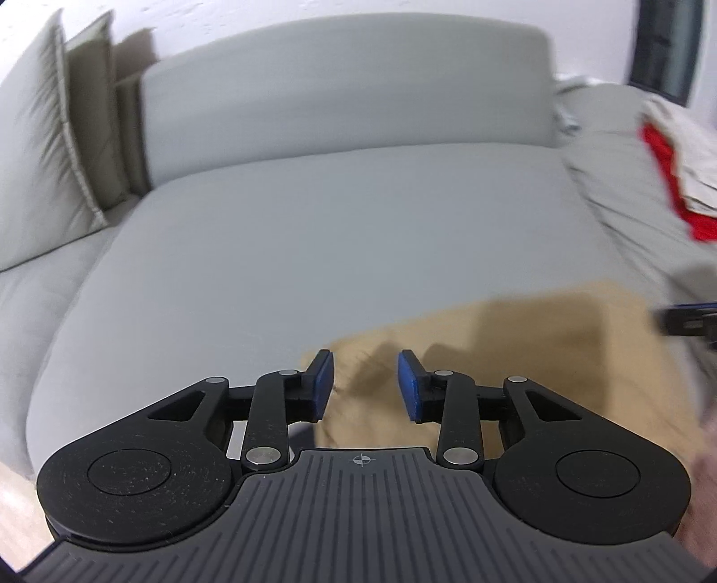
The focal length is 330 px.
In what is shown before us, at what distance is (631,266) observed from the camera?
1.125 ft

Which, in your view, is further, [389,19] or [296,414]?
[389,19]

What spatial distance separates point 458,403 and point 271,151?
59.5 centimetres

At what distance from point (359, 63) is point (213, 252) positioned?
404mm

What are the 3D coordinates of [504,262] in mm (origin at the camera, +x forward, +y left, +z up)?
(358, -161, 30)

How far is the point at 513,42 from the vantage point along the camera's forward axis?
452 millimetres

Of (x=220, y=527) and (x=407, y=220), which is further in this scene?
(x=407, y=220)

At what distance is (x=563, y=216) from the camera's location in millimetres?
409

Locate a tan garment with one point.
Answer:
[515,350]

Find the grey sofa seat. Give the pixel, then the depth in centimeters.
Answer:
(313, 233), 41.6 centimeters

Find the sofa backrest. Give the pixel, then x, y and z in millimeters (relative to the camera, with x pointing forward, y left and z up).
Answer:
(345,90), at (513, 32, 347)

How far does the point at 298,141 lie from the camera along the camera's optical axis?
0.559m

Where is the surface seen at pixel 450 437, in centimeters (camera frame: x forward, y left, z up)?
(6.8, -2.0, -3.4)

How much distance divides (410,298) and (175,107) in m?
0.593

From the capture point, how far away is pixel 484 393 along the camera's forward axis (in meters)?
0.093

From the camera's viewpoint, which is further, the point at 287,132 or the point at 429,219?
the point at 287,132

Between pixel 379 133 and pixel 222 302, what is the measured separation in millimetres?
400

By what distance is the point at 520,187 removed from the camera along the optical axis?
0.456m

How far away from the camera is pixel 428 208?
0.433m

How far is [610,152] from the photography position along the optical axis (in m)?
0.421
